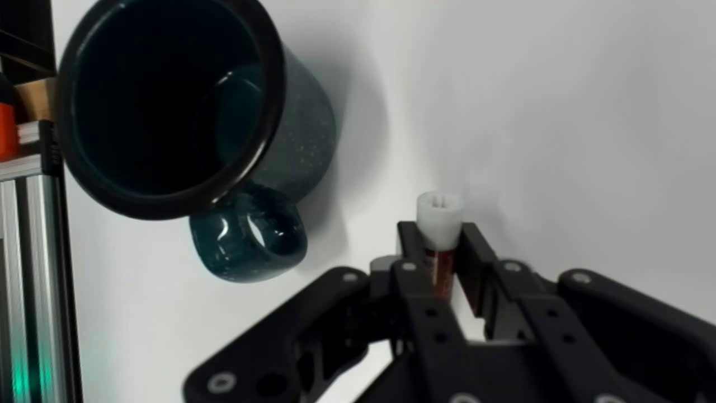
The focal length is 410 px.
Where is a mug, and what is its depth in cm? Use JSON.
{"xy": [194, 118], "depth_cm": 24.4}
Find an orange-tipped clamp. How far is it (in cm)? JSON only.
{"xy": [8, 129], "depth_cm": 27.6}
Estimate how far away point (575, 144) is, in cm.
21.4
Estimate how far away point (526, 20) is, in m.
0.223
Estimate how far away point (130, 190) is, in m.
0.167
